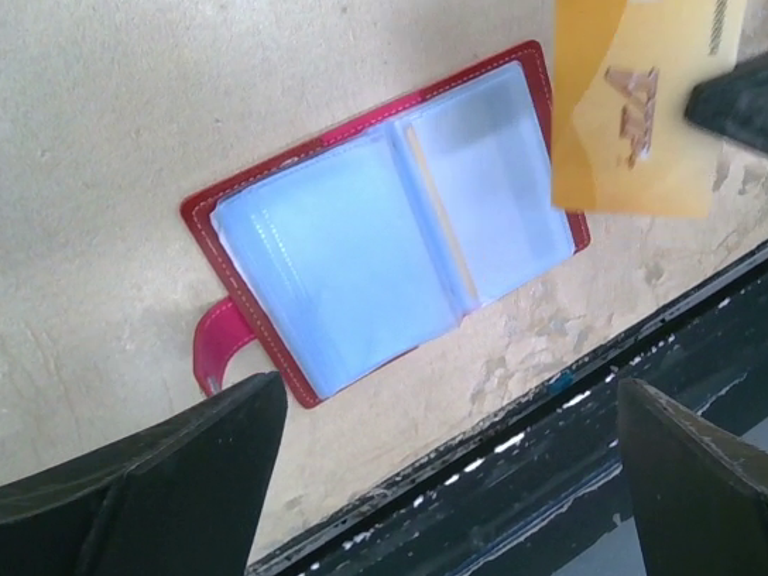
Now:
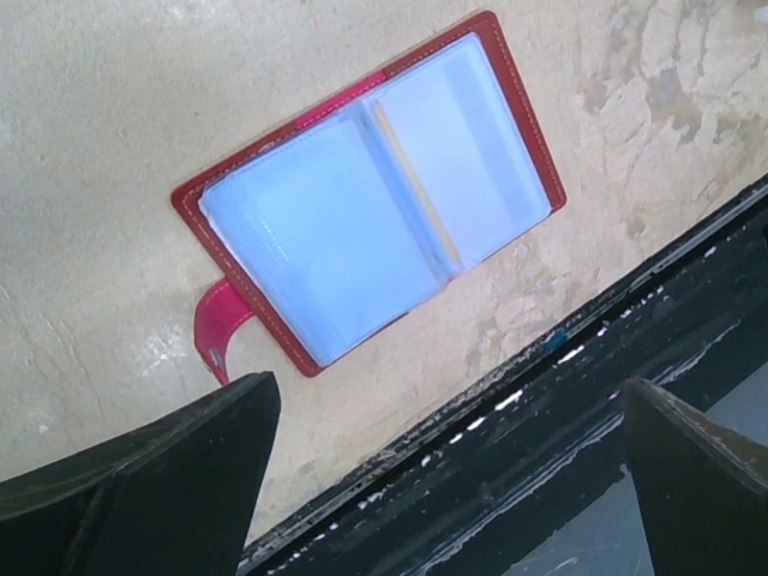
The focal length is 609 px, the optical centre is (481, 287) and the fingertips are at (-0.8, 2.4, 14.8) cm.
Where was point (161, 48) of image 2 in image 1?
[187, 47]
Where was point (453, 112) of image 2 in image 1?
[488, 140]
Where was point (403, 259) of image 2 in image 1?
[419, 290]
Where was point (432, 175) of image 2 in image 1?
[458, 205]
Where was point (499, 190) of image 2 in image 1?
[525, 226]
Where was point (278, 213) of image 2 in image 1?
[295, 233]
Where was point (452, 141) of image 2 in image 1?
[483, 171]
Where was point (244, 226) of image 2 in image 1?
[257, 244]
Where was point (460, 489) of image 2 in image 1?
[451, 532]
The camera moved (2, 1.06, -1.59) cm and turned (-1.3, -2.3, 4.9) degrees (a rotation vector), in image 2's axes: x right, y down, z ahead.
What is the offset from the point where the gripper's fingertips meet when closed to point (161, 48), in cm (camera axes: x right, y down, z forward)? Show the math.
Same point in image 1: (187, 47)
Lens distortion: small
Without the rotation = (187, 47) rotated by (1.3, 2.3, -4.9) degrees = (195, 60)
Shift in x = 195 - 161 = 34 px
Pixels from centre = 195 - 481 = -286 px
Depth = (focal length * move right - pixels from centre * move ahead) / shift = (609 * 2 - (-286) * (-1.59)) / 34 = (1218 - 454.74) / 34 = 763.26 / 34 = 22.4 cm
Right of the camera: about -11.9 cm
Down from the camera: about -8.9 cm
Offset = (right, down, depth) - fingertips = (-11.9, -8.9, 22.4) - (-0.8, 2.4, 14.8) = (-11.1, -11.3, 7.6) cm
Would the fingertips close on that exact spot? no
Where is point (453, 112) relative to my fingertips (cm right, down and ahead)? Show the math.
Same point in image 1: (488, 140)
Lens distortion: small
Without the rotation = (488, 140) rotated by (1.3, 2.3, -4.9) degrees = (499, 124)
Shift in x = 499 - 453 = 46 px
Pixels from centre = 499 - 481 = 18 px
Depth = (focal length * move right - pixels from centre * move ahead) / shift = (609 * 2 - 18 * (-1.59)) / 46 = (1218 - (-28.62)) / 46 = 1246.62 / 46 = 27.1 cm
Right of the camera = (x - centre x) * depth / focal length = (453 - 481) * 27.1 / 609 = -1.2 cm
Down from the camera = (y - centre y) * depth / focal length = (112 - 287) * 27.1 / 609 = -7.8 cm
Offset = (right, down, depth) - fingertips = (-1.2, -7.8, 27.1) - (-0.8, 2.4, 14.8) = (-0.4, -10.2, 12.3) cm
Would the fingertips close on that exact spot? no
